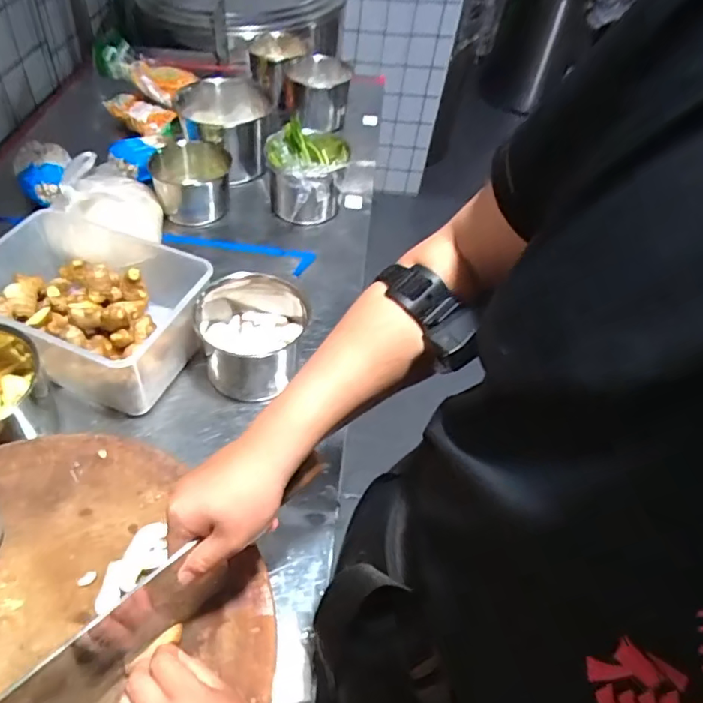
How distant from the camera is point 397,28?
6.661 ft

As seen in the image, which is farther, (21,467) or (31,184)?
(31,184)

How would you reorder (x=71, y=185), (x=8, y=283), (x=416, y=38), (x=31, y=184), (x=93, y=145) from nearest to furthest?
(x=8, y=283)
(x=71, y=185)
(x=31, y=184)
(x=93, y=145)
(x=416, y=38)

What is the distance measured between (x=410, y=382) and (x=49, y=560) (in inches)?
15.01

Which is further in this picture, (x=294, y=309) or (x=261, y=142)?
(x=261, y=142)

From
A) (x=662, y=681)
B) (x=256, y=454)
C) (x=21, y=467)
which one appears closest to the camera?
(x=662, y=681)

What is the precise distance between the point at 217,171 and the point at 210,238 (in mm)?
213

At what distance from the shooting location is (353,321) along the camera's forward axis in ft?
1.450

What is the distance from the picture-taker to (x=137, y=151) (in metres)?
1.024

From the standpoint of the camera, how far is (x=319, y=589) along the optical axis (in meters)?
0.580

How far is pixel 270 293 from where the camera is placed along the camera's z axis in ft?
2.535

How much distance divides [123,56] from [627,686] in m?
1.349

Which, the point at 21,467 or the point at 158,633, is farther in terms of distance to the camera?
the point at 21,467

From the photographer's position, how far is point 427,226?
9.508ft

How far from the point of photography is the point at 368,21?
2013 millimetres

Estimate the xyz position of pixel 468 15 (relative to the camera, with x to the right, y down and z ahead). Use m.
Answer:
(0.445, -1.344, 2.337)

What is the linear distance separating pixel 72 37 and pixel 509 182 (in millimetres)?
1497

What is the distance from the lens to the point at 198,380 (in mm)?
732

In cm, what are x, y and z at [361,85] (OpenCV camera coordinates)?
(1.2, -65.5, 138.7)

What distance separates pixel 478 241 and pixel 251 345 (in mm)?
344

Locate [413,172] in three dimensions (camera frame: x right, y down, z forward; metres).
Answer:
(0.246, -0.775, 2.462)

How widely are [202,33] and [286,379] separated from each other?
3.755ft

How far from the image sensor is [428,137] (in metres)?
2.368
